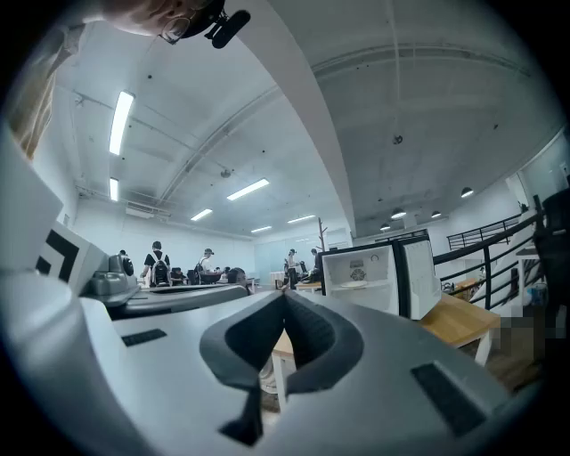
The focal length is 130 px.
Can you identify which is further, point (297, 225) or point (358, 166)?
point (297, 225)

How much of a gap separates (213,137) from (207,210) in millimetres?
2220

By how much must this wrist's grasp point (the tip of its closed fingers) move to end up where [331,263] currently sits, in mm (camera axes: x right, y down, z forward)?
(323, 200, 756)

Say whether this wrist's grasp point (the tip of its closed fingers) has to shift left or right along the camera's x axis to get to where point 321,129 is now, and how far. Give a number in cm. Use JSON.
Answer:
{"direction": "right", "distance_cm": 29.9}

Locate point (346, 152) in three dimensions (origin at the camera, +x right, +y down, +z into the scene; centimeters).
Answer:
(136.9, -161.3, 260.8)

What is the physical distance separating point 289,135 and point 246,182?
1.807 metres

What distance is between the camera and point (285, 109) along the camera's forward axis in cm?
181.8

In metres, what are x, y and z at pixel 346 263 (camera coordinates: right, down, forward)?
(0.400, 0.246, 0.821)

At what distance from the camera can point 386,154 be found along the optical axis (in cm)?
252.1

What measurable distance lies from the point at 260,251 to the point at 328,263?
5.567 metres

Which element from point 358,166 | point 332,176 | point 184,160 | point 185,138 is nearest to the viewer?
point 332,176

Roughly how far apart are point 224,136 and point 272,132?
88.5cm

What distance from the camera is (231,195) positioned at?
2886 millimetres

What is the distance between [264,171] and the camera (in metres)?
3.321

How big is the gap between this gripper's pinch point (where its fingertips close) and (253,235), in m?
6.284

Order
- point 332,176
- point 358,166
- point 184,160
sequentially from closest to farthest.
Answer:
point 332,176 < point 184,160 < point 358,166

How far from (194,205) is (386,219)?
24.300 ft

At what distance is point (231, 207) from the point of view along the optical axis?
15.796 ft

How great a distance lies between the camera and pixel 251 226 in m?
6.020

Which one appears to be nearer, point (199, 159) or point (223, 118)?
point (223, 118)

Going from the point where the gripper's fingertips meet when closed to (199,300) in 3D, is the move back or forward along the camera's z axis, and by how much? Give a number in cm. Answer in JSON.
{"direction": "back", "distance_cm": 2.5}

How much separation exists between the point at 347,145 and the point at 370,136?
0.521 meters

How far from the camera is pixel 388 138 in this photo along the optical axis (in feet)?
7.004

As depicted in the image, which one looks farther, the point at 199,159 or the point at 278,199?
the point at 278,199

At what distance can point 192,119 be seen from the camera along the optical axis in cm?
151.0

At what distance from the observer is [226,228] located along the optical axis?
564.3cm

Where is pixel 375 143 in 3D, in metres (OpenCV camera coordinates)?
(1.944, -1.761, 2.309)
